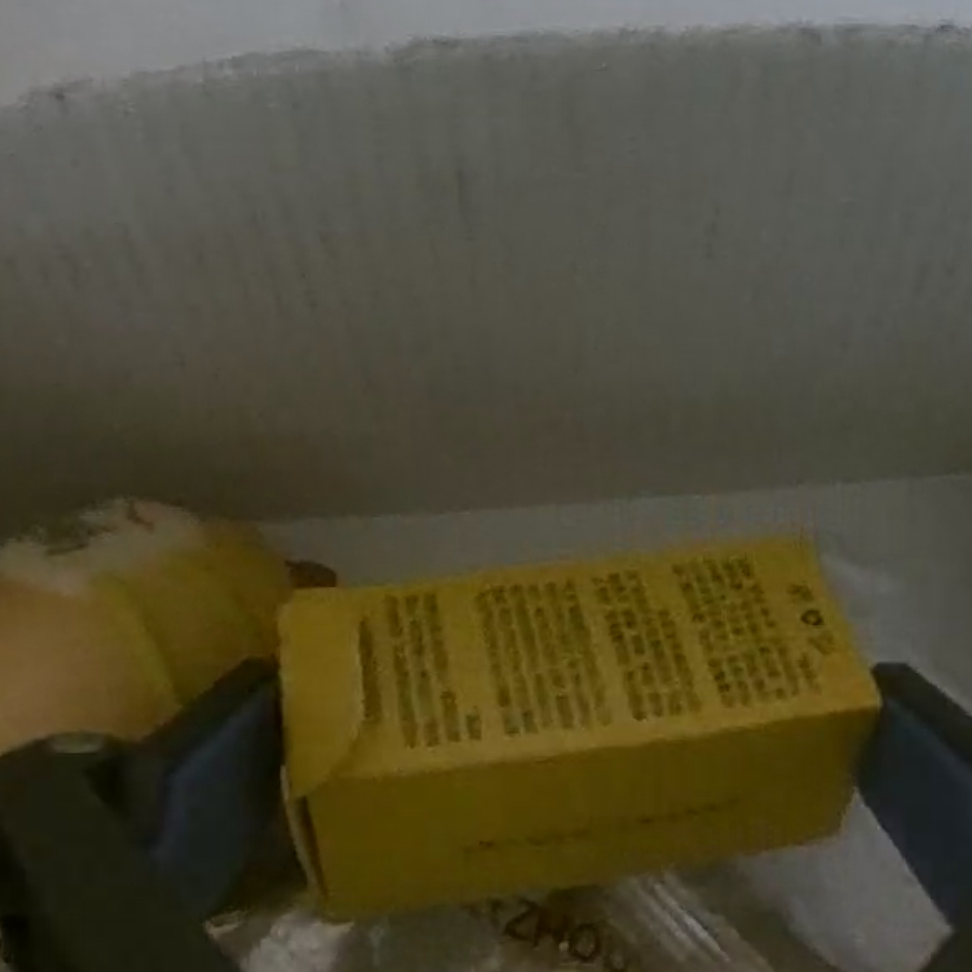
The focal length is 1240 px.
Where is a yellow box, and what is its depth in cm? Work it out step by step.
Pixel: (561, 722)
Edge pixels: (286, 758), (874, 691)
Size in the image = sqrt((874 - 286)**2 + (758 - 691)**2) = 592 px
Physical size ~ 6.0 cm
Distance = focal length * physical size / size in the image = 1240 * 6.0 / 592 = 12.6 cm
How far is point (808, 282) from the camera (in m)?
0.157
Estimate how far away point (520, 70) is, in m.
0.124
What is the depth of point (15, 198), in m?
0.130
